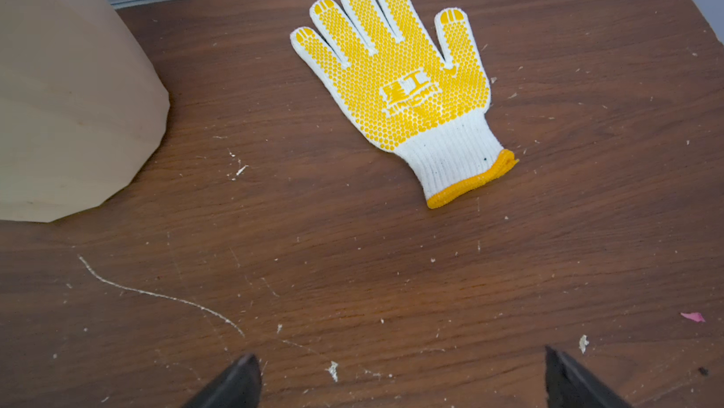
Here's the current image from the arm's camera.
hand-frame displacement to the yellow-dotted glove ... Right by 2 cm, up by 5 cm, forward by 20 cm
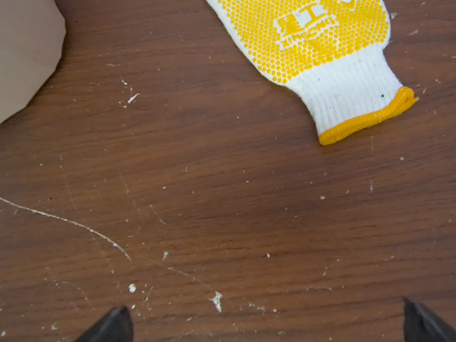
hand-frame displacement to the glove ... Right by 4 cm, up by 8 cm, forward by 18 cm
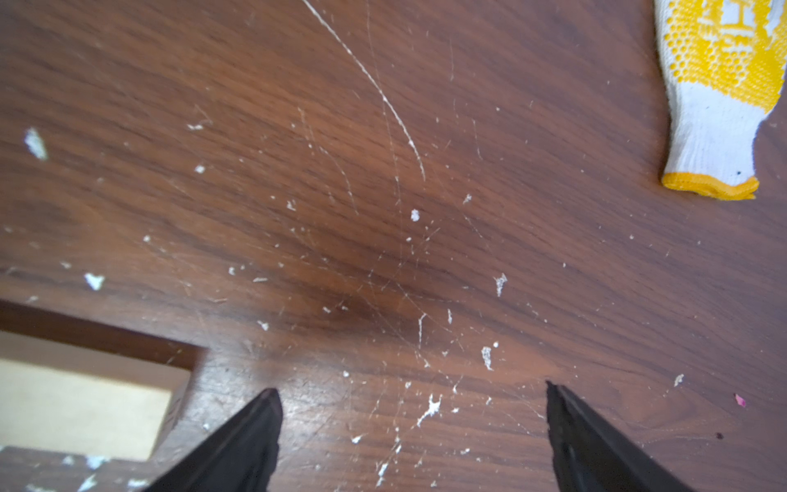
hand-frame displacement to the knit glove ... Right by 19 cm, up by 12 cm, forward by 14 cm
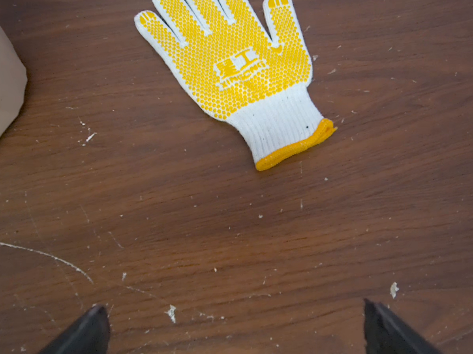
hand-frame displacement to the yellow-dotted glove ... Right by 1 cm, up by 5 cm, forward by 20 cm
